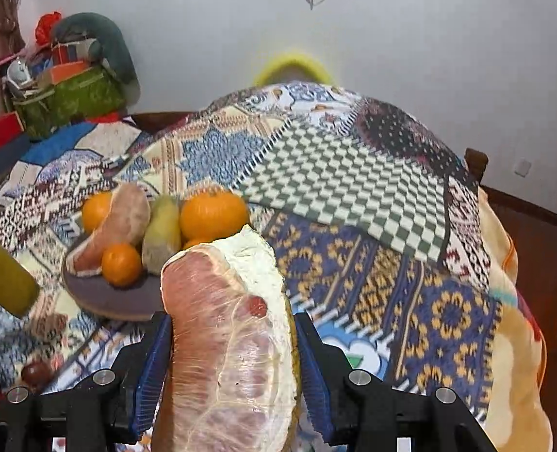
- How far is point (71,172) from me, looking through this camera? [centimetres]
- Estimated at 36.4 centimetres.
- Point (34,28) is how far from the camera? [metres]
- It's about 1.155 metres away.
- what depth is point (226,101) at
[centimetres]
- 60.5 centimetres, roughly.
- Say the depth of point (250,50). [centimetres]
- It's roughly 123.7 centimetres from the lens.
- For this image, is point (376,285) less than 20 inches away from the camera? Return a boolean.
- true
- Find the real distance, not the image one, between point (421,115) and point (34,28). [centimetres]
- Estimated: 237.0 centimetres.
